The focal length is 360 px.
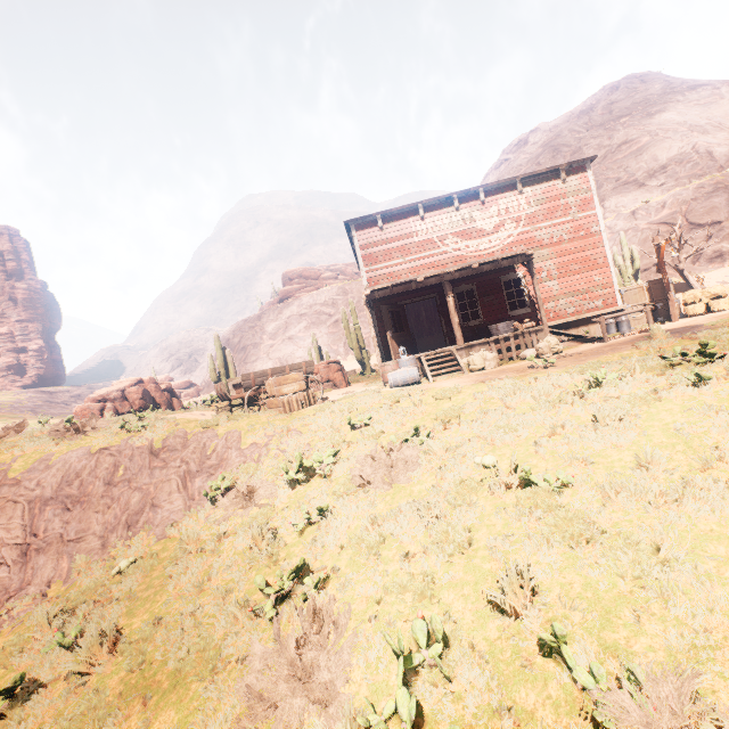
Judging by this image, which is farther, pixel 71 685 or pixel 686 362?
pixel 686 362

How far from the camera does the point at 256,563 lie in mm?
5676

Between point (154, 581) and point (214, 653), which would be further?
point (154, 581)

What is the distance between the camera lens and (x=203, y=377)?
64500 mm

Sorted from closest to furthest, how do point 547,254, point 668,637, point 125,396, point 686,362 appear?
1. point 668,637
2. point 686,362
3. point 547,254
4. point 125,396

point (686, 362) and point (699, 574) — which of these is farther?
point (686, 362)

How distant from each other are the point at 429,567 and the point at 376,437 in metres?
3.86

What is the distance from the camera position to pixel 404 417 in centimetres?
870

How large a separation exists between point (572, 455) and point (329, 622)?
13.0 feet

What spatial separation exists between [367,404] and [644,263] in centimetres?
2748

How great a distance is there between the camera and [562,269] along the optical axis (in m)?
15.1

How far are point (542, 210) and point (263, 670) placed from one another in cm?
1701

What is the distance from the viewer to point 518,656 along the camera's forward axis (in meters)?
3.12

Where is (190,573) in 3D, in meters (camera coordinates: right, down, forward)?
(-2.82, 3.40, 5.92)

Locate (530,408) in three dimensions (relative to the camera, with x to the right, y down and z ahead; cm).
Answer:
(328, 87, 722)

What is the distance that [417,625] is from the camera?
341cm

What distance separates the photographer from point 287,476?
7.34 metres

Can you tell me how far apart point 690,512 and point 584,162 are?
15716 millimetres

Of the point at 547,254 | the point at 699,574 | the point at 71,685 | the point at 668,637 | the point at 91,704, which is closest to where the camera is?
the point at 668,637

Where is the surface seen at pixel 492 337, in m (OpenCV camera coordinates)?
(4.69, -0.98, 13.34)

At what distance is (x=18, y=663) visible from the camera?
5359mm

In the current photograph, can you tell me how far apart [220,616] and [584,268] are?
16.7 m

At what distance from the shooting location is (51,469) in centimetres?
873
